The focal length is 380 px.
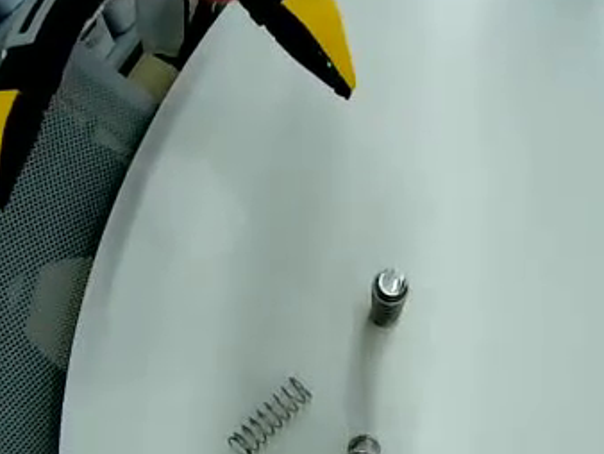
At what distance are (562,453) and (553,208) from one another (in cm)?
15.6

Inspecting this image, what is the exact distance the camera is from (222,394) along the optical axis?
195 millimetres

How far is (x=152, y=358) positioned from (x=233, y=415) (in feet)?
0.21

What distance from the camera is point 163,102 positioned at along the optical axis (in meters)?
0.31

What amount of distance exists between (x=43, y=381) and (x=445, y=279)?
0.30 meters

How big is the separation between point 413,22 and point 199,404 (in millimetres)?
351

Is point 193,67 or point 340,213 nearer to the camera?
point 340,213

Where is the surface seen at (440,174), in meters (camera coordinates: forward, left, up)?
(0.230, -0.087, 0.036)

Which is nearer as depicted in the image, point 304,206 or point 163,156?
point 304,206

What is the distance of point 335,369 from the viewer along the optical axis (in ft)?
0.63

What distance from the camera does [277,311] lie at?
0.689 feet

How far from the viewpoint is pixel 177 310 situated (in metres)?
0.22

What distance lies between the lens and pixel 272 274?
0.722ft

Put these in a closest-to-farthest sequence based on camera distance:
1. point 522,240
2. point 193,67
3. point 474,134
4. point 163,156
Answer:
1. point 522,240
2. point 474,134
3. point 163,156
4. point 193,67

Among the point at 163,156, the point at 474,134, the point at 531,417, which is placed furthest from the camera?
the point at 163,156

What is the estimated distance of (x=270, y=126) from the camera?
0.884 ft

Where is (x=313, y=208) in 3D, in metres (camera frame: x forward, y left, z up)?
(0.234, -0.007, 0.012)

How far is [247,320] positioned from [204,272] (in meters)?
0.04

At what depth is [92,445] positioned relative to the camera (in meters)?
0.19

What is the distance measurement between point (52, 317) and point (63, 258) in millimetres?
47

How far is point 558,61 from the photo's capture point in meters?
0.27

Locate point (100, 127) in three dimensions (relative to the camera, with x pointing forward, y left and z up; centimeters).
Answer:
(27.6, 16.8, 8.9)

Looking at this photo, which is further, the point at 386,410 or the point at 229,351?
the point at 229,351
